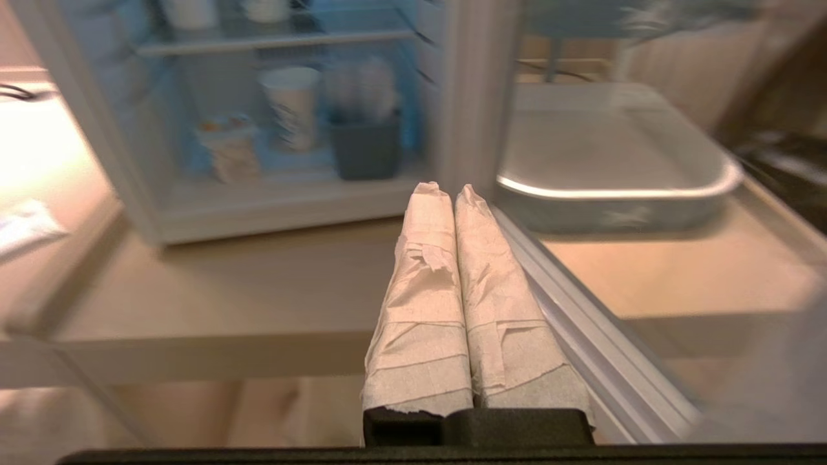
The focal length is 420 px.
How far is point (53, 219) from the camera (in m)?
0.538
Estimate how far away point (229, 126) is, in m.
0.493
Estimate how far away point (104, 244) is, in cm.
49.0
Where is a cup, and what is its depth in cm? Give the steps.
Position in the image: (291, 82)
Endpoints: (290, 67), (290, 148)
Span in the image = 148 - 67 = 81 px
Actual span: about 10.2 cm
Distance from the camera = focal length * actual span / span in the image = 420 * 10.2 / 81 = 52.9 cm
